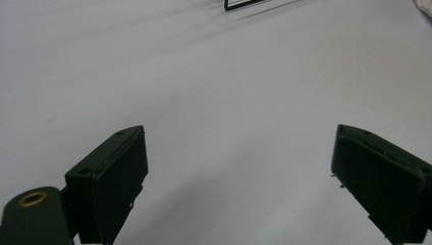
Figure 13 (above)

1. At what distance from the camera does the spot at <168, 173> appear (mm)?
146 millimeters
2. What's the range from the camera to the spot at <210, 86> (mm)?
199 millimeters
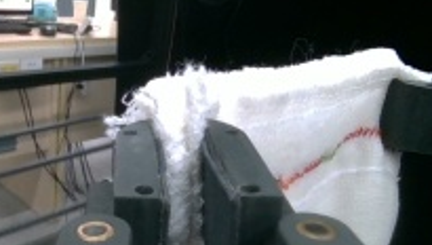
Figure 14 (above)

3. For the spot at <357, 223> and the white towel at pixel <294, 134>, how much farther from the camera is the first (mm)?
43 millimeters
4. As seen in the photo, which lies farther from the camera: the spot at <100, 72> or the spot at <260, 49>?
the spot at <260, 49>
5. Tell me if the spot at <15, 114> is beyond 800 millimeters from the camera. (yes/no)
yes
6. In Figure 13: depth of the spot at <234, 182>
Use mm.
147 millimeters
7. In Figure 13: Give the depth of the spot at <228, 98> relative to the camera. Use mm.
193 millimeters
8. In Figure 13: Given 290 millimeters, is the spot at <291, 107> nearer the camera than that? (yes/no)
yes
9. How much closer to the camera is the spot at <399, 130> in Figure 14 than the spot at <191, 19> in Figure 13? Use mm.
94 millimeters
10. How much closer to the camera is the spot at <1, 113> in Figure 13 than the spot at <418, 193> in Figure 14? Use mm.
1057 millimeters
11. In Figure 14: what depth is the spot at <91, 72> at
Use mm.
1267 millimeters
